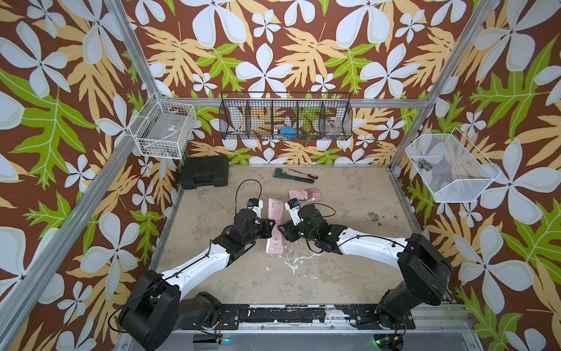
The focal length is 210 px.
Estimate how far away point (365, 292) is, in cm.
82.2
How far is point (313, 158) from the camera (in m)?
1.24
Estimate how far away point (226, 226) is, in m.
0.68
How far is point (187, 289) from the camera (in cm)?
47.3
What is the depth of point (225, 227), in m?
0.68
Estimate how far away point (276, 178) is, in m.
1.17
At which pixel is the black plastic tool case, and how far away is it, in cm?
(201, 170), 119.6 cm
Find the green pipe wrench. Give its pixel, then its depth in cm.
(278, 173), 118.2 cm
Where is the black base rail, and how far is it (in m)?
(209, 319), 0.650 m
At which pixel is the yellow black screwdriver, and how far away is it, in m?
(311, 176), 1.172 m
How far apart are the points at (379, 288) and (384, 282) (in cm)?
3.4
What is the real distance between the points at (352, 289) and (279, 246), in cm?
32.6
